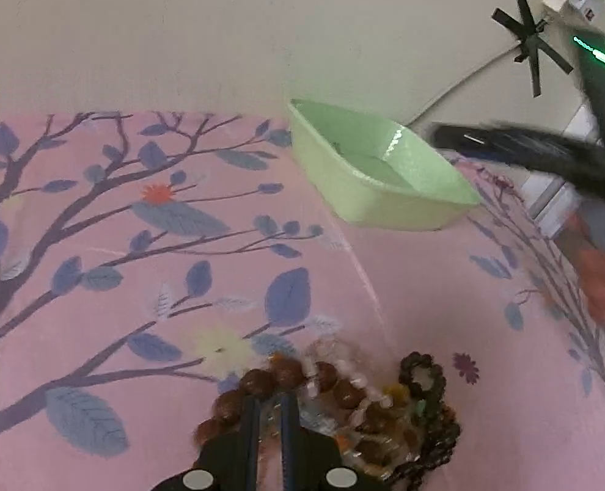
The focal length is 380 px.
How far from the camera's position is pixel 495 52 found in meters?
0.41

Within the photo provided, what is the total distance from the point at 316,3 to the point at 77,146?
25.8cm

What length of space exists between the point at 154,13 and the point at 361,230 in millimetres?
267

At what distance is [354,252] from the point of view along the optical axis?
29.4 cm

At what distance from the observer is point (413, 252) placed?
1.081ft

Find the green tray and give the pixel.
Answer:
[379,173]

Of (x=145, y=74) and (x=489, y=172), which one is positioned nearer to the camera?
(x=145, y=74)

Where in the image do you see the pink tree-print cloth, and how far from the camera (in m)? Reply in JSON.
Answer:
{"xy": [22, 295], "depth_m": 0.165}

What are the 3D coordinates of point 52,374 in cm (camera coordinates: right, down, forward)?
(-12.0, 5.7, 14.3)

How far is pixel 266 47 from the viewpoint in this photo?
13.21 inches

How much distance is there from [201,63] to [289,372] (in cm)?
29.8

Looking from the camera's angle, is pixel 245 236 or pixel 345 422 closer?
pixel 345 422

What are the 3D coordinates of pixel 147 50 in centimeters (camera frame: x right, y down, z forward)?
(-13.4, -18.7, 29.3)

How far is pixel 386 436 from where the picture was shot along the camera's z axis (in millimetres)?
168

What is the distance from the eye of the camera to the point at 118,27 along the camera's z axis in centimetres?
26.3

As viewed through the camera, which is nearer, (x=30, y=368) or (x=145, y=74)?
(x=30, y=368)

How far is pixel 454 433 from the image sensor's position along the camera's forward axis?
188mm

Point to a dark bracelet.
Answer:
[425,381]

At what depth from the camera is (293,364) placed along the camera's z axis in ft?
0.59

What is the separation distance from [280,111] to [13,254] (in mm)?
306
